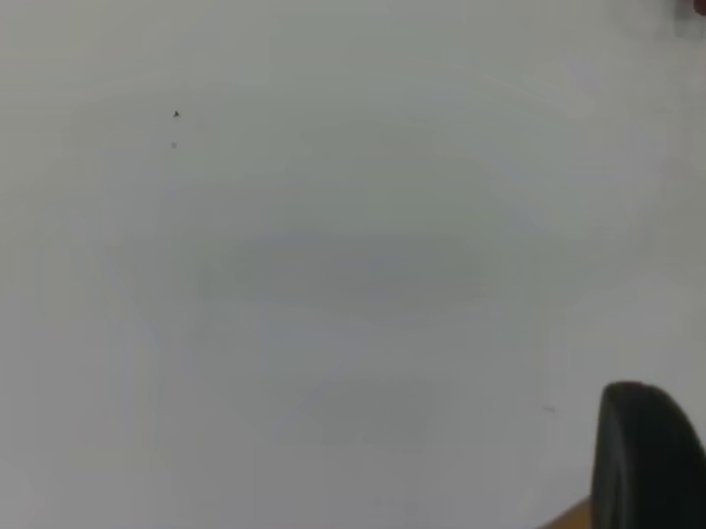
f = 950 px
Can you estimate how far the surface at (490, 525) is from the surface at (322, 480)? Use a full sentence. As the crow flies, the surface at (322, 480) to the surface at (490, 525) is 8.1 centimetres.
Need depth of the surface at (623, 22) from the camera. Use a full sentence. In camera coordinates, the surface at (623, 22) has a depth of 55.8 centimetres.
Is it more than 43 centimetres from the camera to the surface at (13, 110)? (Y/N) Y
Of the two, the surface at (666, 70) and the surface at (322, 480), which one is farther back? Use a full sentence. Of the pair the surface at (666, 70) and the surface at (322, 480), the one farther out is the surface at (666, 70).
